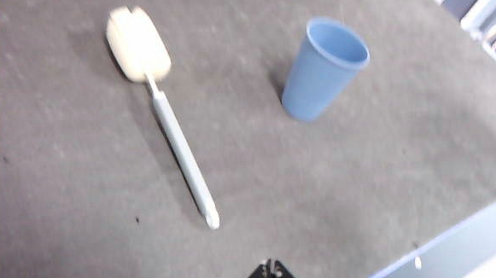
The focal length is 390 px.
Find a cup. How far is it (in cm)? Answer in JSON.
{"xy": [318, 65], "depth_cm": 45.3}
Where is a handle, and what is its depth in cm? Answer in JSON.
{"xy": [177, 141], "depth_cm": 40.4}
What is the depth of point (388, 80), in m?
0.666
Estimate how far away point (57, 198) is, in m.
0.339
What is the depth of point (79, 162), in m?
0.366
